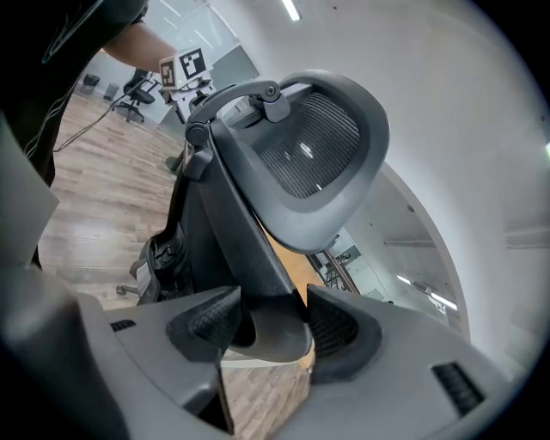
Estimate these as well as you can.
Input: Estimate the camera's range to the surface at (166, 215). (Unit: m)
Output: approximately 1.26 metres
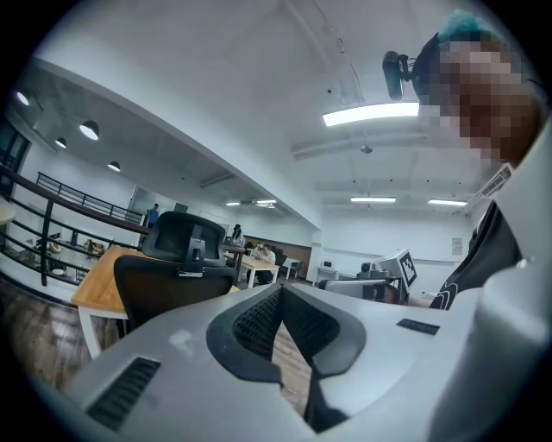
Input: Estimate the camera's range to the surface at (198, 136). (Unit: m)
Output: approximately 1.34 metres
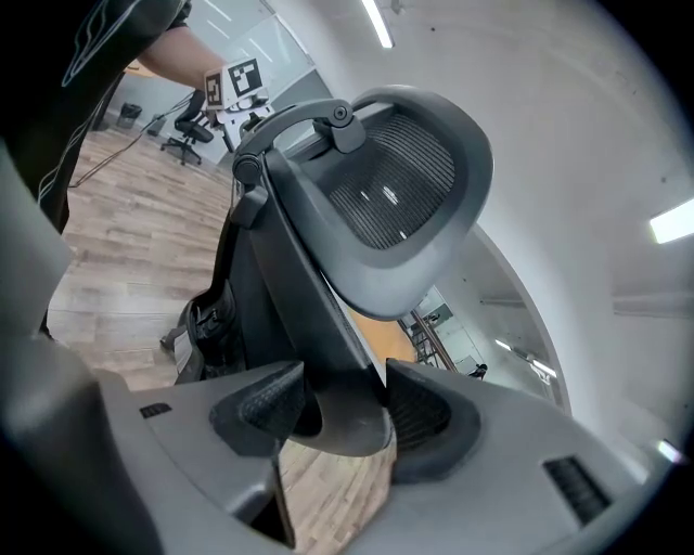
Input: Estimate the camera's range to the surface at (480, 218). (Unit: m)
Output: approximately 1.54 metres
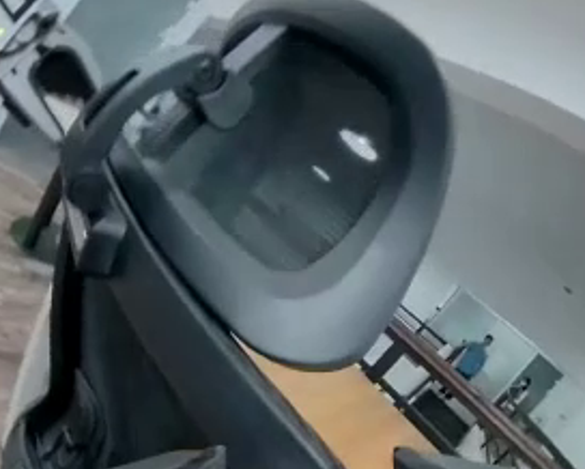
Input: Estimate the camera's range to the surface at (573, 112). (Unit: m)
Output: approximately 1.12 metres
